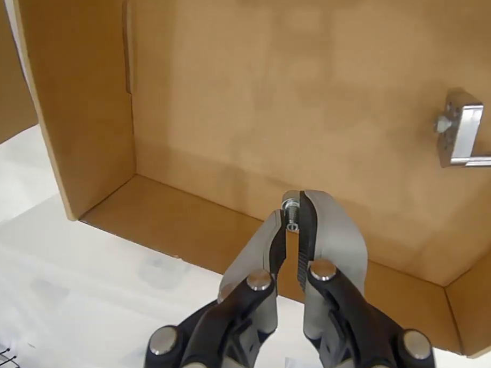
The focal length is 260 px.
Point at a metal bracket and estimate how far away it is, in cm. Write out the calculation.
Pixel: (465, 137)
Edge pixels: (464, 90), (472, 167)
Span in pixels = √((472 − 464)² + (167 − 90)²) = 77 px
Actual span ≈ 4.4 cm
Depth = focal length × actual span / span in pixels = 260 × 4.4 / 77 = 14.9 cm
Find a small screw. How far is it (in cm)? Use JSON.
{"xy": [292, 205], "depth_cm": 12.8}
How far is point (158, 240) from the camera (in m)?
0.18
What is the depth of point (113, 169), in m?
0.18
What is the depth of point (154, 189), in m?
0.21
